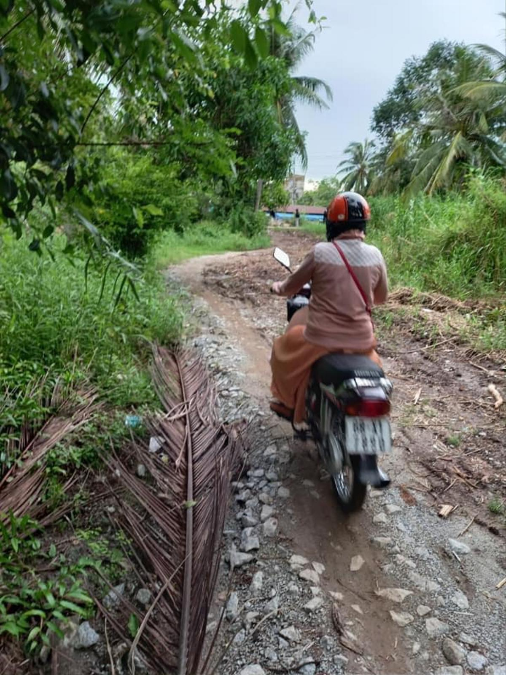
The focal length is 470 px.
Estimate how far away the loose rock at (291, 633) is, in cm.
207.0
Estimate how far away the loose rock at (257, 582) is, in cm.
233.0
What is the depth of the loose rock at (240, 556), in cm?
247.5
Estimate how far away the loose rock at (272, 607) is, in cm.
220.7
